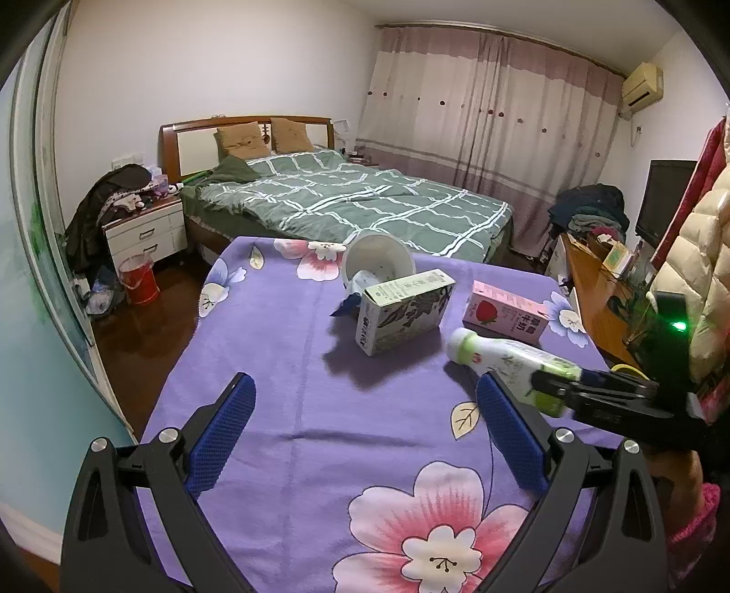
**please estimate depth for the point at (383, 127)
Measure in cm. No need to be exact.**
297 centimeters

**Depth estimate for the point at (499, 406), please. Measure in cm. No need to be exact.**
9 centimeters

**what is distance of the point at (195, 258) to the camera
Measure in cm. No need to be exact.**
176 centimeters

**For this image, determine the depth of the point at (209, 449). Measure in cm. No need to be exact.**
7 centimeters

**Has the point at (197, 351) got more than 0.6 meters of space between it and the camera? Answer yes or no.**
no

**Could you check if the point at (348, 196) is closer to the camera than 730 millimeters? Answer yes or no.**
no

